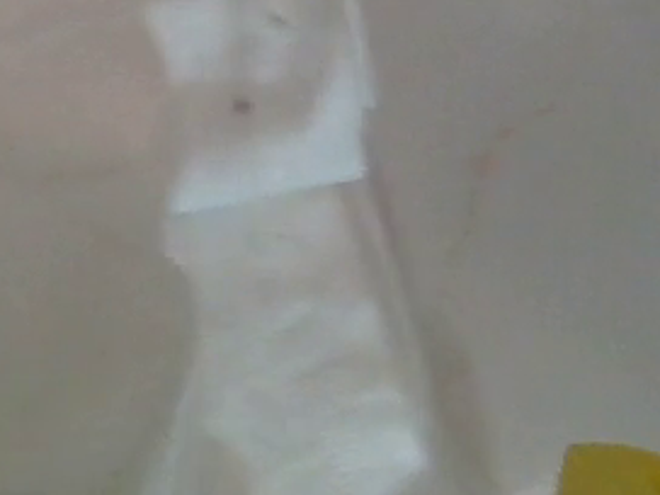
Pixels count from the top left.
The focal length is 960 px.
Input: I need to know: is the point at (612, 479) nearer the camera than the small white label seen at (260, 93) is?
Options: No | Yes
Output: Yes
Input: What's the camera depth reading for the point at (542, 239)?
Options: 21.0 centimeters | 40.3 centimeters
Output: 21.0 centimeters
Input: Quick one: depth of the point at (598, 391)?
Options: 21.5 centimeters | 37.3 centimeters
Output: 21.5 centimeters
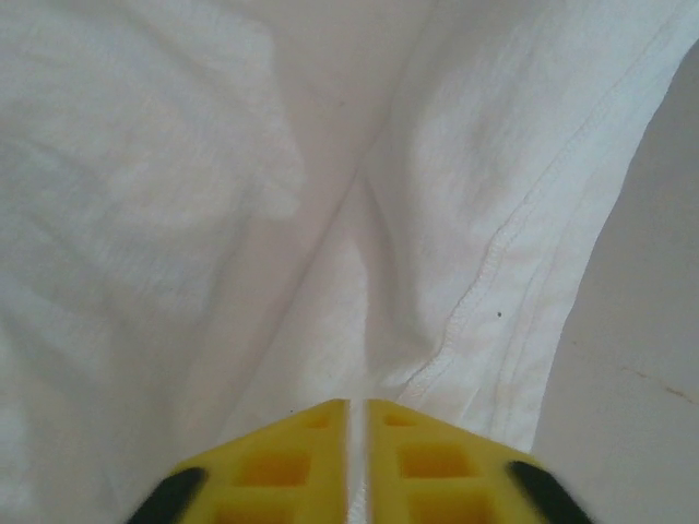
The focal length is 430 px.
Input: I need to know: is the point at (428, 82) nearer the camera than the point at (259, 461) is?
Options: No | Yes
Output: No
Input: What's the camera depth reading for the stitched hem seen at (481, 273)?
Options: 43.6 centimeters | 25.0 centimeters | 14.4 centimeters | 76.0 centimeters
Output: 14.4 centimeters
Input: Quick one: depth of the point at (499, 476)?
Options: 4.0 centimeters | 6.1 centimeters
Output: 6.1 centimeters
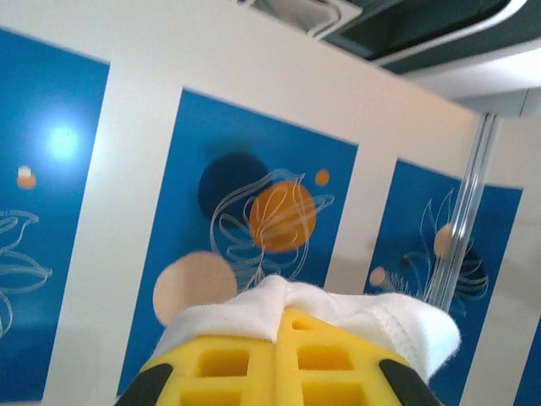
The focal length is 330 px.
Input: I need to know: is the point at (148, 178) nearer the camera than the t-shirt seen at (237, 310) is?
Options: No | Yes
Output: No
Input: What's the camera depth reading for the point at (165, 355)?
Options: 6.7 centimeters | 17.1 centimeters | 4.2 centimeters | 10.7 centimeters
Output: 6.7 centimeters
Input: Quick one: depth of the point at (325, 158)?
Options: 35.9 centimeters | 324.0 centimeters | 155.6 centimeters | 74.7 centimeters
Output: 74.7 centimeters
